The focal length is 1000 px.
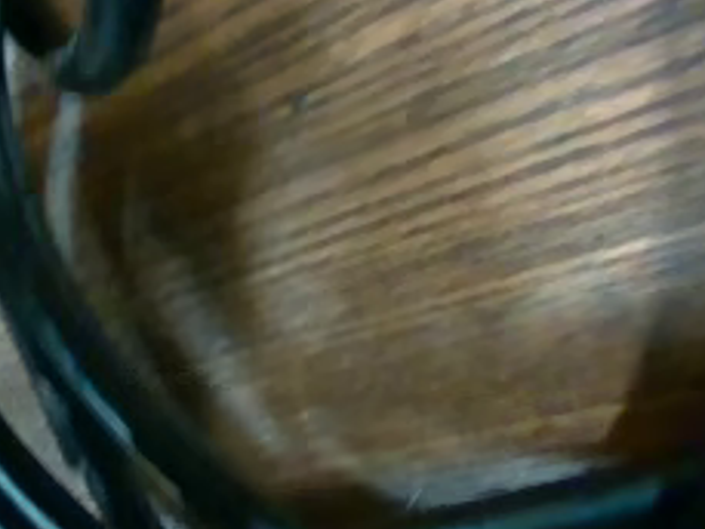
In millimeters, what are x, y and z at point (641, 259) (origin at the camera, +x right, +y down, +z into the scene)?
(25, 0, 100)

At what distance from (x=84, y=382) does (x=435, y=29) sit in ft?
0.165

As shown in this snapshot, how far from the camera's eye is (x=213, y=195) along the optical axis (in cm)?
11.3

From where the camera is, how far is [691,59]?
3.73 inches

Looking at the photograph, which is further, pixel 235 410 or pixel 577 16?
pixel 235 410

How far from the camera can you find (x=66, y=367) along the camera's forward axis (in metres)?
0.105

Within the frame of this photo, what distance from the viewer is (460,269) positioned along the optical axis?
10.6 centimetres

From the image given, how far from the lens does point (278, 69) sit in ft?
0.352

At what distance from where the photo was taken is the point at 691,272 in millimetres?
99

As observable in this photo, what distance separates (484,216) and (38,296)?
0.151ft

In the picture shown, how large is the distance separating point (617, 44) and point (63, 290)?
58 mm

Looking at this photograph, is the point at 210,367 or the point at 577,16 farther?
the point at 210,367

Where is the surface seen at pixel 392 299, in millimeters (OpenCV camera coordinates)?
(4, 4, 109)

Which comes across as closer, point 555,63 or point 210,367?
point 555,63

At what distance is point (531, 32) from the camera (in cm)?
9.8

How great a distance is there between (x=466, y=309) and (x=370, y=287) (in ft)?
0.033

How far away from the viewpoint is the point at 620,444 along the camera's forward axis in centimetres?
10.5

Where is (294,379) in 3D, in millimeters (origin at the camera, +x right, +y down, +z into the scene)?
(-7, 13, 116)

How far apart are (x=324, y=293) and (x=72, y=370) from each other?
29 mm

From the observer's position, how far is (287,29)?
0.346 ft
